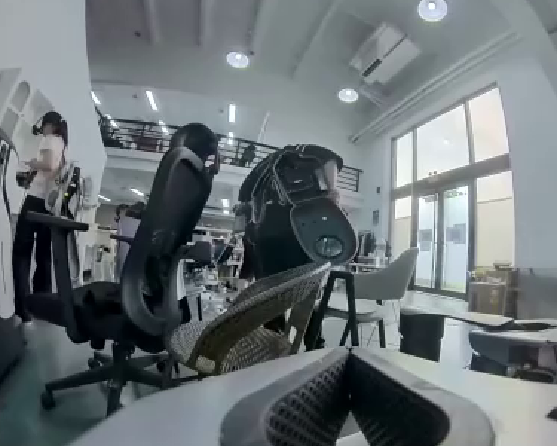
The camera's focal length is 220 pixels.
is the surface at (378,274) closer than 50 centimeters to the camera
No.
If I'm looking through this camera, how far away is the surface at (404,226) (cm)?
489.3
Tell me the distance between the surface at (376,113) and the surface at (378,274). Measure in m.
6.547
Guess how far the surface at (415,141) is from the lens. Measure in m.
4.846
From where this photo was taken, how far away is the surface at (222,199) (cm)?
649.0
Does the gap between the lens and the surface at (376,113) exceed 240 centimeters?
Yes.
